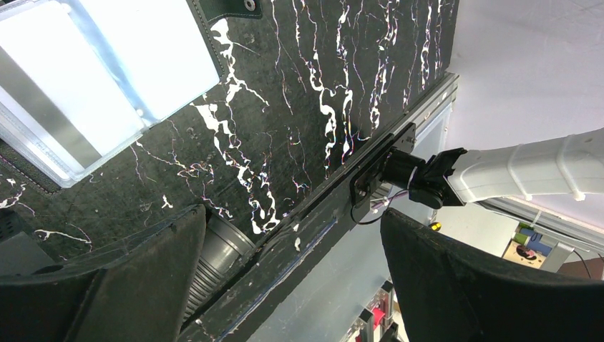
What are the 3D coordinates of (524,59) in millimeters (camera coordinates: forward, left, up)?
(575, -411, 206)

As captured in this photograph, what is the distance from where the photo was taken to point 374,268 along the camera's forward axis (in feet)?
2.520

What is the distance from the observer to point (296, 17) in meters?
0.300

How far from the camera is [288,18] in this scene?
0.960 feet

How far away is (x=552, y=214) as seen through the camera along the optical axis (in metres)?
0.706

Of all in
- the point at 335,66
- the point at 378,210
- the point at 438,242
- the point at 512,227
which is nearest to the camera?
the point at 438,242

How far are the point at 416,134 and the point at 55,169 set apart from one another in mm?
599

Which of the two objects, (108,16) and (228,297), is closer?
(108,16)

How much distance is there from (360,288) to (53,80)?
2.381 ft

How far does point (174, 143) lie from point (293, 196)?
185mm

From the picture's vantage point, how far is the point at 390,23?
423 mm

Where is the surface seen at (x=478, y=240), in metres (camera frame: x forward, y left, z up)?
(2.563, -1.462, -0.578)

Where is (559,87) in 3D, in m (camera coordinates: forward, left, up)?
(0.564, -0.468, 0.151)

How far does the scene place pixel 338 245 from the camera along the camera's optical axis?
0.561 m

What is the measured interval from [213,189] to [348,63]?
0.226 meters

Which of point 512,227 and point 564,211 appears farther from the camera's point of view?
point 512,227

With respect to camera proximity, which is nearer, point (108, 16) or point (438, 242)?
point (438, 242)

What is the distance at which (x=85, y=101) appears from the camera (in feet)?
0.607

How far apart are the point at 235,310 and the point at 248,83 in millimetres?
294

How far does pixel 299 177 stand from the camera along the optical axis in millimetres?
399

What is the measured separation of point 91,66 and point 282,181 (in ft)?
0.761

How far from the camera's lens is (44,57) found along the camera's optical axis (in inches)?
6.47

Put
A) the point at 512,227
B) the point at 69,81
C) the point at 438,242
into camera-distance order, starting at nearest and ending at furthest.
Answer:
the point at 438,242 → the point at 69,81 → the point at 512,227
